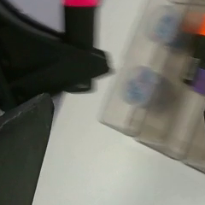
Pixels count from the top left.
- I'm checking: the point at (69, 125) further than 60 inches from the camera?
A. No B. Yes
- A
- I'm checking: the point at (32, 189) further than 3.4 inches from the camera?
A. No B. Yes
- B
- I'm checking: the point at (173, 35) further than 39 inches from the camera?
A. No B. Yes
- A
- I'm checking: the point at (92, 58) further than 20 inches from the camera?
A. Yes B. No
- B
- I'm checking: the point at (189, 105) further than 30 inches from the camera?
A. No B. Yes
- A
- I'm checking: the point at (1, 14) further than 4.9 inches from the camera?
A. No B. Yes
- B
